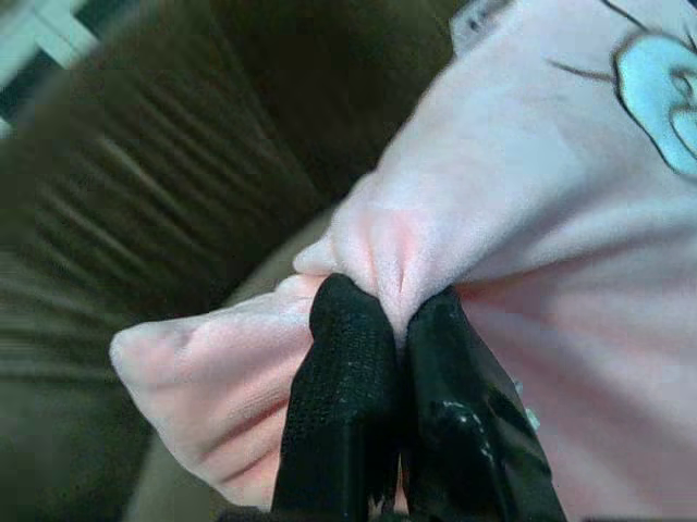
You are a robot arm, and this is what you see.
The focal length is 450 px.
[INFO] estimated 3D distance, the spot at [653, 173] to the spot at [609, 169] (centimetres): 2.1
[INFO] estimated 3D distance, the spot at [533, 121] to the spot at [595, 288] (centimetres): 4.6
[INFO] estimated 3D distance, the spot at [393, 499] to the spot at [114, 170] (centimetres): 61.1
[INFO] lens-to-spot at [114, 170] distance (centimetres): 56.3
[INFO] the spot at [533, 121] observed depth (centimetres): 11.3
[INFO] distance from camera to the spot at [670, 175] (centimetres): 12.3
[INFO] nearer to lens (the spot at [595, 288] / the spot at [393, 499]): spot at [393, 499]
